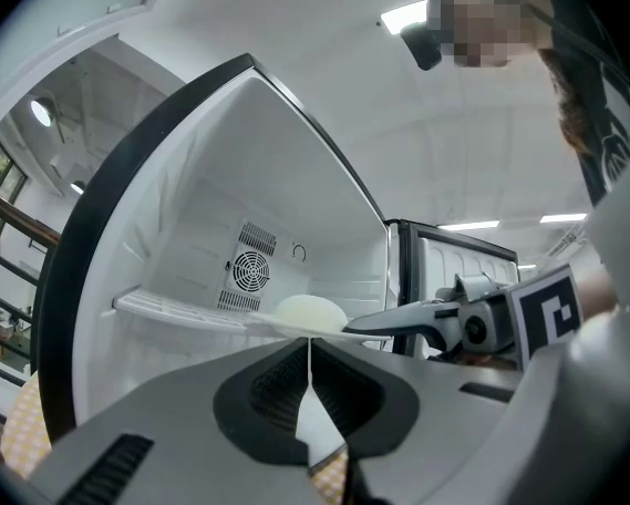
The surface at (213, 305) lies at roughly 26 cm from the camera.
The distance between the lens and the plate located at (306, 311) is 18 cm.
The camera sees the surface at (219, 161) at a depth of 22 cm.
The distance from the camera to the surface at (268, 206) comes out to 33 cm.
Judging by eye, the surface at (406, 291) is 29 cm from the camera.
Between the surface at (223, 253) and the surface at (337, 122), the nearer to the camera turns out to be the surface at (223, 253).
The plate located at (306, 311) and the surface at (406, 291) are 22 cm apart.
